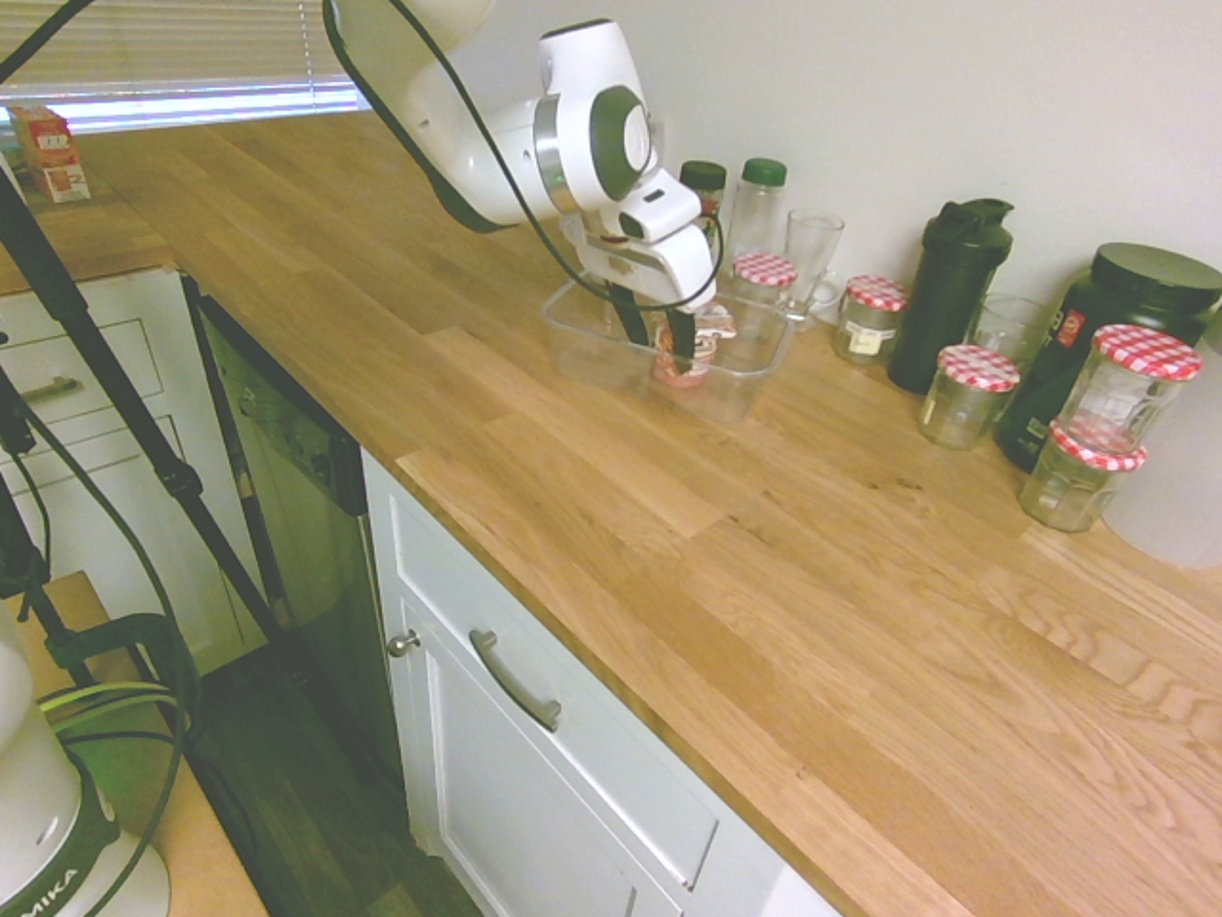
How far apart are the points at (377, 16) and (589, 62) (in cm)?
23.4
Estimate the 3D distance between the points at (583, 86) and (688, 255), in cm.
17.2
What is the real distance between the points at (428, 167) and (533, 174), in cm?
8.2
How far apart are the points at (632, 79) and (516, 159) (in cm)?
14.0
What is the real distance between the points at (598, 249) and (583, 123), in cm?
23.5
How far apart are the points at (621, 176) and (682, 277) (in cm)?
12.7
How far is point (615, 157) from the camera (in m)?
0.581
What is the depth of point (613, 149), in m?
0.578
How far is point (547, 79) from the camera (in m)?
0.641
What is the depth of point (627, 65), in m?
0.636
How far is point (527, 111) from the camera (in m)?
0.592
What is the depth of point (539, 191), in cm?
60.3
